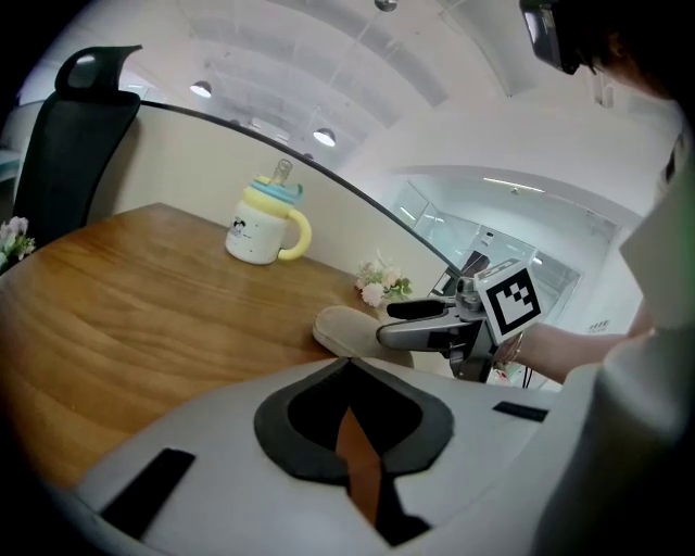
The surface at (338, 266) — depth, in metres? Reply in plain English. The z-distance from the camera to the surface at (338, 266) is 0.582 metres.
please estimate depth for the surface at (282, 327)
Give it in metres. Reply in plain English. In camera coordinates, the surface at (282, 327) has a depth of 0.213 metres.
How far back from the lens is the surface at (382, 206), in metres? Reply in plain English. Measured from the camera, the surface at (382, 206) is 0.598 metres away.
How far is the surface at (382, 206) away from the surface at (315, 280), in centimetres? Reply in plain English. A string stretched from the surface at (382, 206) to the surface at (315, 280) would measure 40.7 centimetres.
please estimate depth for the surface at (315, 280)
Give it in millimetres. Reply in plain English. The surface at (315, 280) is at a depth of 398 millimetres.
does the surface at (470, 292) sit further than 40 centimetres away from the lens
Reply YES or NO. NO.
